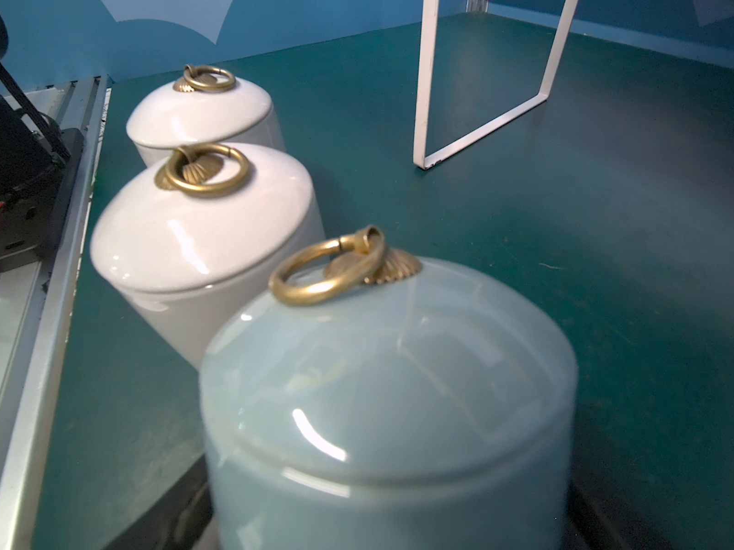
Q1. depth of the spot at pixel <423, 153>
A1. 0.261 meters

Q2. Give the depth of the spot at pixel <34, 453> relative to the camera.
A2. 0.141 meters

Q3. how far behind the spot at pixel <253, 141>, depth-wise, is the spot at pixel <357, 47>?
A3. 0.372 meters

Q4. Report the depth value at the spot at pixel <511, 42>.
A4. 0.519 meters

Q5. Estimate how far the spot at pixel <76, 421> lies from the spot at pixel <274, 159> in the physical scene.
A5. 0.146 meters

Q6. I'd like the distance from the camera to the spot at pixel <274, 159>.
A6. 0.118 meters

